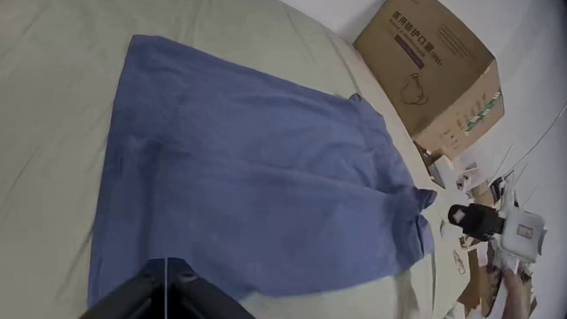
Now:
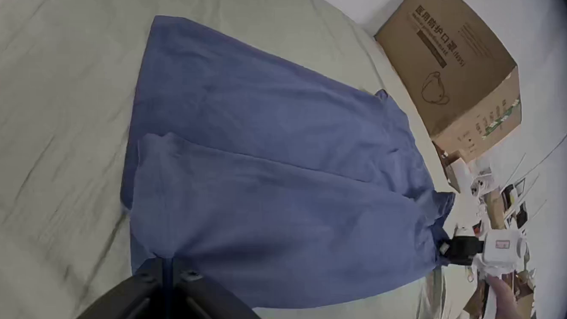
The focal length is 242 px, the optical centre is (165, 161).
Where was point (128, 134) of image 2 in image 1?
[107, 141]
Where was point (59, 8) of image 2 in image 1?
[46, 28]
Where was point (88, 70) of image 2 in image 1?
[72, 85]
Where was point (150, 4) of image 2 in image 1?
[129, 24]
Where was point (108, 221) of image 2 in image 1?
[90, 217]
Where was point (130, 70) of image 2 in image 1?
[110, 84]
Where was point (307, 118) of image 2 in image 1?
[277, 123]
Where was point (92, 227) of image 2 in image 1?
[75, 223]
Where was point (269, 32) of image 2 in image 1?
[242, 46]
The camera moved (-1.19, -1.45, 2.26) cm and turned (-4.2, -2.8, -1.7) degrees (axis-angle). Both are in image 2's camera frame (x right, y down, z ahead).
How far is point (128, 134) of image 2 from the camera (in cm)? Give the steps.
Same point in image 1: (107, 141)
Lens distortion: small
Without the rotation = (107, 141) rotated by (4.2, 2.8, 1.7) degrees = (120, 122)
Shift in y = 122 - 134 = -12 px
Pixels from centre = 122 - 161 = -39 px
Depth = (focal length × move down - pixels from centre × move ahead) / shift = (242 × (-1.45) - (-39) × 2.26) / (-12) = (-350.9 - (-88.14)) / (-12) = -262.76 / (-12) = 21.9 cm
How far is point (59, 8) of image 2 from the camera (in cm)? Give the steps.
Same point in image 1: (46, 28)
Lens distortion: too large to triangulate
Depth by eye ≈ 27.8 cm
